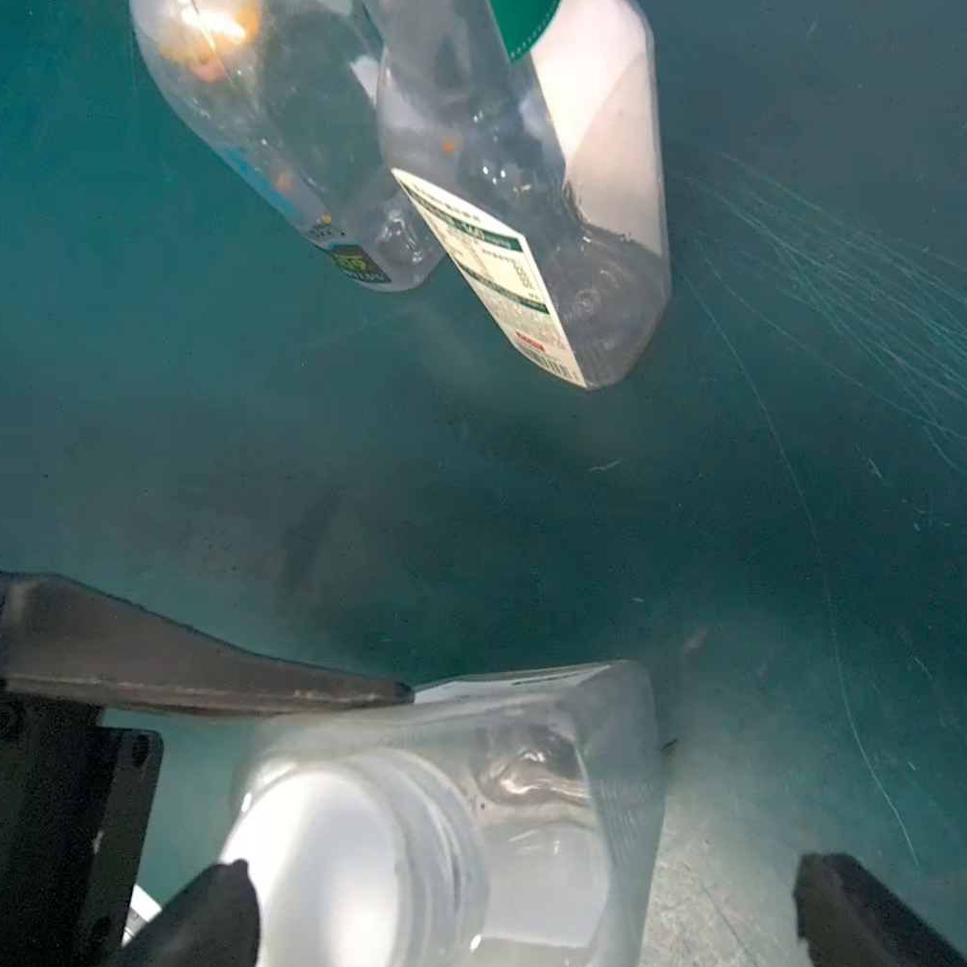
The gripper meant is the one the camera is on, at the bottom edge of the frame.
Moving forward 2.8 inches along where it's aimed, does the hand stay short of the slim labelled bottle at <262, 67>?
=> yes
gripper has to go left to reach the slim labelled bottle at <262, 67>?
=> yes
